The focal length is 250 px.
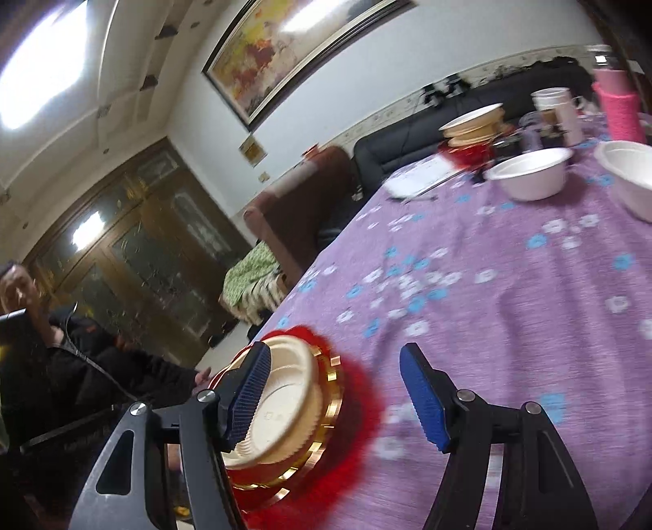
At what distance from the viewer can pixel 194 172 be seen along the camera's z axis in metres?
2.87

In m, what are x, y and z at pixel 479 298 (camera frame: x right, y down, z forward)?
(0.133, 0.016, 0.200)

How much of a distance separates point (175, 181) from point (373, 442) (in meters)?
3.57

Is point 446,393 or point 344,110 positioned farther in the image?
point 344,110

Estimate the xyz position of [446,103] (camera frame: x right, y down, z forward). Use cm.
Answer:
(66.2, -103.1, 108.5)

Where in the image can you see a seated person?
(61, 359)

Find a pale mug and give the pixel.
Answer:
[558,109]

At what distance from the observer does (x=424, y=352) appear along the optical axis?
19.4cm

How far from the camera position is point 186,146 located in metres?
2.60

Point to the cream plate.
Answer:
[285,391]

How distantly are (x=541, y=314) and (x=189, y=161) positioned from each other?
380.4cm

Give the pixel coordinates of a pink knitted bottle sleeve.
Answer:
(619,109)

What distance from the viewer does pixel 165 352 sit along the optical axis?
2.40 meters

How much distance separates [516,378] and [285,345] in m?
0.19

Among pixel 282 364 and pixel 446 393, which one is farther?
pixel 282 364

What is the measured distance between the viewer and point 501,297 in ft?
0.60

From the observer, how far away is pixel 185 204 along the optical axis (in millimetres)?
2765

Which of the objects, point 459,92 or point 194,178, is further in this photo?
point 194,178

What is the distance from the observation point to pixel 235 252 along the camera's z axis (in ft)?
10.67

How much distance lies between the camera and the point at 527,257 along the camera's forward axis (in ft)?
0.62

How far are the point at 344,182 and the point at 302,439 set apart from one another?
1.76m
